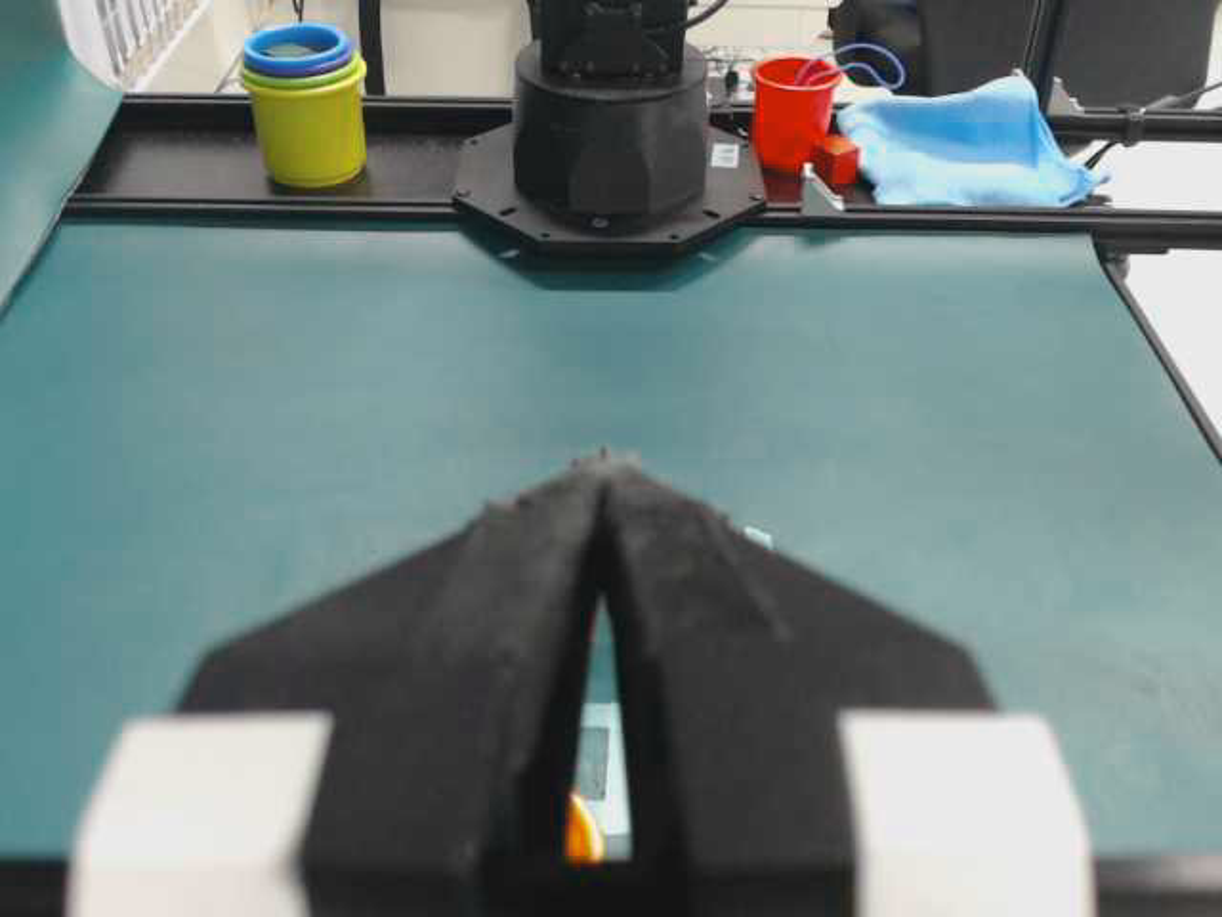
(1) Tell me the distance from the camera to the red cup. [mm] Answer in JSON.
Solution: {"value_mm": 787}
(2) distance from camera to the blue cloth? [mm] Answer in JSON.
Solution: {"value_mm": 837}
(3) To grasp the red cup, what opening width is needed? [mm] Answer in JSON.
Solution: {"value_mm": 50}
